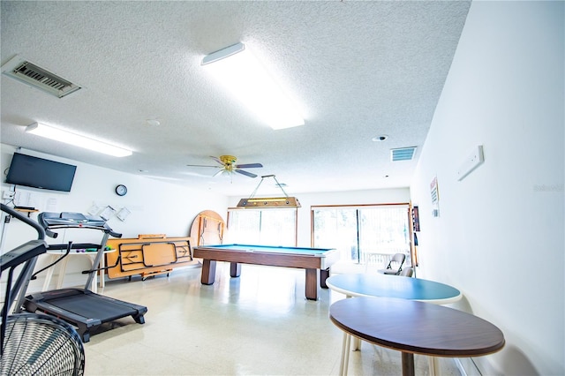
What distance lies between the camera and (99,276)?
4.84 metres

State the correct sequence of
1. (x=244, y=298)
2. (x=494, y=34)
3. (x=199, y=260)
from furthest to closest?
1. (x=199, y=260)
2. (x=244, y=298)
3. (x=494, y=34)

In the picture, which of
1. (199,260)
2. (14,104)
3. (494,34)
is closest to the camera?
(494,34)

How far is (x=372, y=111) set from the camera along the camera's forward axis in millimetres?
2625

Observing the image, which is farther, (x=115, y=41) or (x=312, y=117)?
(x=312, y=117)

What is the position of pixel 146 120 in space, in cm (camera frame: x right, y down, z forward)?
(-167, -83, 293)

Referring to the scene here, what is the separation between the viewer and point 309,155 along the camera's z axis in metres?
4.15

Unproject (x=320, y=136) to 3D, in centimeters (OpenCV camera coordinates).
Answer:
(53, -72, 332)

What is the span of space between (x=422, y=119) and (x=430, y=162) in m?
0.66

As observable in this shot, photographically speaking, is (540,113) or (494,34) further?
(494,34)

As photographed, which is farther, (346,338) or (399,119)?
(399,119)

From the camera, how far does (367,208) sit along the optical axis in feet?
23.3

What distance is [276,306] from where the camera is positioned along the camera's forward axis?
3619 mm

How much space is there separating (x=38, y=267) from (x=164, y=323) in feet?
11.0

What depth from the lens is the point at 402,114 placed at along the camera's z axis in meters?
2.67

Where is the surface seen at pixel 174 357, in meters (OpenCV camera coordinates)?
(-0.97, 1.52, 2.13)

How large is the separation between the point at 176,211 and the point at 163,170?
197 cm

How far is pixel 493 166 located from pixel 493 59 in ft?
1.77

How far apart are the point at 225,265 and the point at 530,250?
755 cm

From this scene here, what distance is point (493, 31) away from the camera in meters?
1.17

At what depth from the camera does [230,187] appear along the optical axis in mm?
7305

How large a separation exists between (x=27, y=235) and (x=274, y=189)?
538cm

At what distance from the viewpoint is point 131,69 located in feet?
6.61
